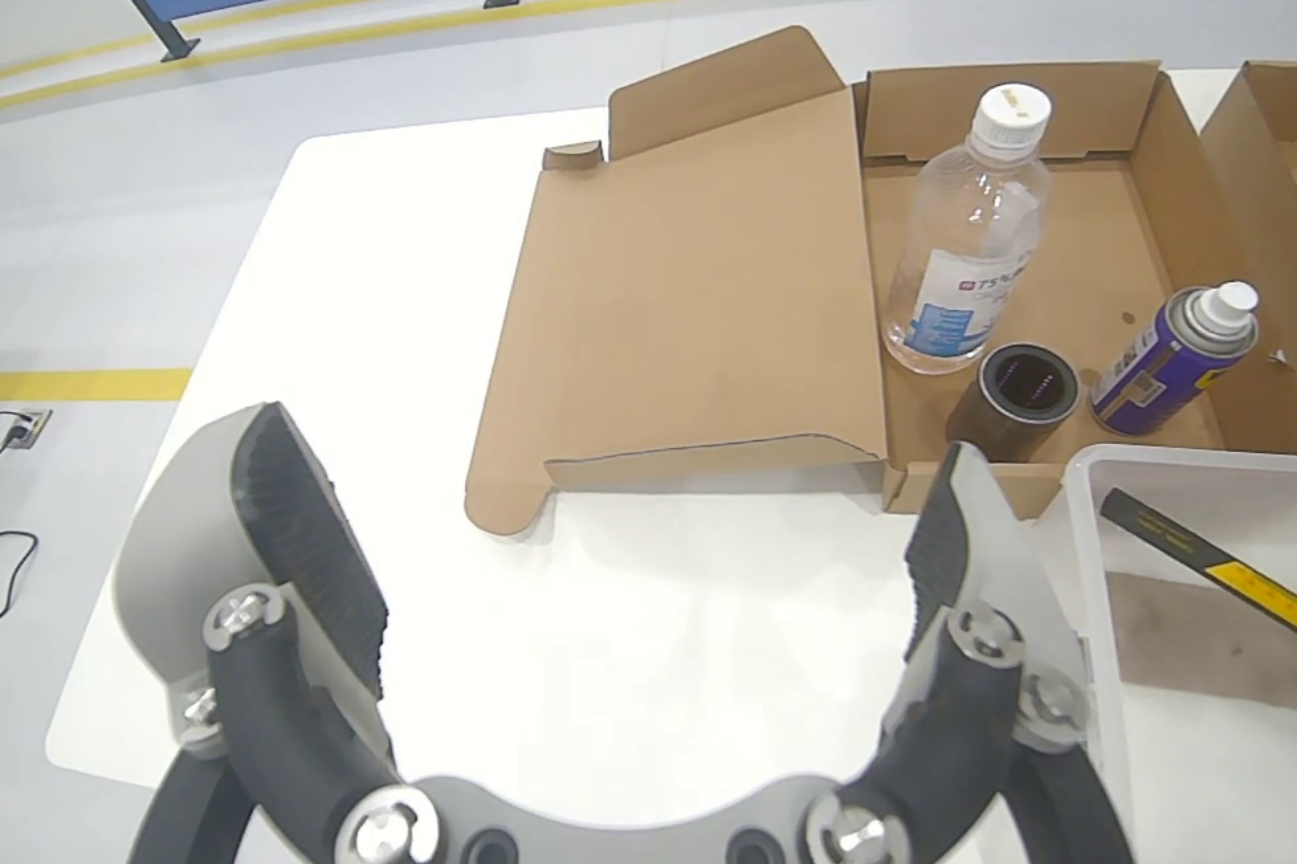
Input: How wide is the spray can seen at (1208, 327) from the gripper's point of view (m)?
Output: I'd estimate 0.044 m.
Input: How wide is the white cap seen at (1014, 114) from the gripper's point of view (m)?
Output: I'd estimate 0.030 m.
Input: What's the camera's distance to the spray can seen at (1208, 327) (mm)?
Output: 294 mm.
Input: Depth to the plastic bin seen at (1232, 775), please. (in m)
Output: I'd estimate 0.290 m.
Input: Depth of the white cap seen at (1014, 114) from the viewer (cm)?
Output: Approximately 27.1 cm.
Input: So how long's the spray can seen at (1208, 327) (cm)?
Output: I make the spray can seen at (1208, 327) about 10.9 cm.
